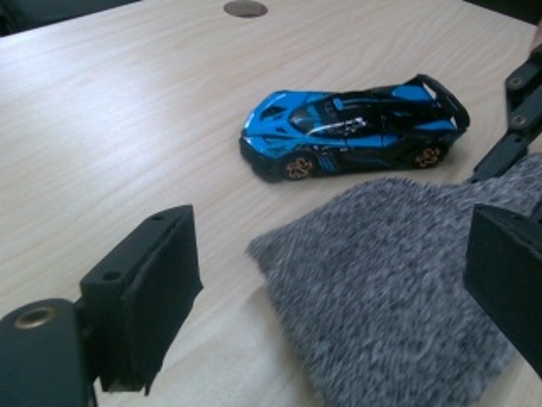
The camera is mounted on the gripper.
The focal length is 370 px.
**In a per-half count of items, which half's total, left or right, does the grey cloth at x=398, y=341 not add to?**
Left.

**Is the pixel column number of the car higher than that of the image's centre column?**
Yes.

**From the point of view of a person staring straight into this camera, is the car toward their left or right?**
Left.

